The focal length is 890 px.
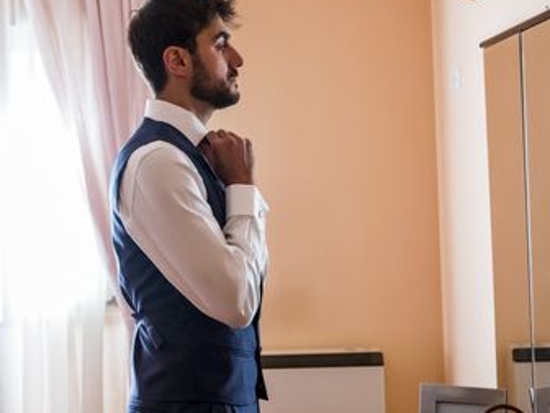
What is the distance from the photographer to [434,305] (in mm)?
3440

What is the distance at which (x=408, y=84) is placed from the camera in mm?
3402

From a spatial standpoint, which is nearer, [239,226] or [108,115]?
[239,226]

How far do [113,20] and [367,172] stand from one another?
110 centimetres

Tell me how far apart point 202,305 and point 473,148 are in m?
1.54

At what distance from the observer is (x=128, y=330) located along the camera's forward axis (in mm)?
3180

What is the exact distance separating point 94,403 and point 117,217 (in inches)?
66.3

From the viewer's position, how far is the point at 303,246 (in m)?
3.39

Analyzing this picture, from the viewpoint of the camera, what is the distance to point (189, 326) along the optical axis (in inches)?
66.4

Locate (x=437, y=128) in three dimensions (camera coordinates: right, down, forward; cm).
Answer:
(60, -29, 338)

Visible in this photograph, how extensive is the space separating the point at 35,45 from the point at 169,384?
6.44 feet

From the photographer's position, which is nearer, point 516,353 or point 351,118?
point 516,353

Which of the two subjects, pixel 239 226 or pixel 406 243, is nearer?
pixel 239 226

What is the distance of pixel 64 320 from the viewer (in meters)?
3.27

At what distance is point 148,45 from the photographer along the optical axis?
182cm

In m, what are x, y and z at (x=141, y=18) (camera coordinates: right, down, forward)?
(-0.27, -0.39, 1.81)

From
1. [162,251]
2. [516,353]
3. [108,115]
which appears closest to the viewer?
[162,251]

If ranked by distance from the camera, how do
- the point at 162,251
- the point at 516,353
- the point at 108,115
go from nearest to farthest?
the point at 162,251 < the point at 516,353 < the point at 108,115

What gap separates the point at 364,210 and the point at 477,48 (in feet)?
2.80

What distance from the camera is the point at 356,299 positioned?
3.42m

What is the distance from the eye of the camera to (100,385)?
10.6ft

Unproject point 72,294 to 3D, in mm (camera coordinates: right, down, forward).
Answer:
(-745, 324, 3270)

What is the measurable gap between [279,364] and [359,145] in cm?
86
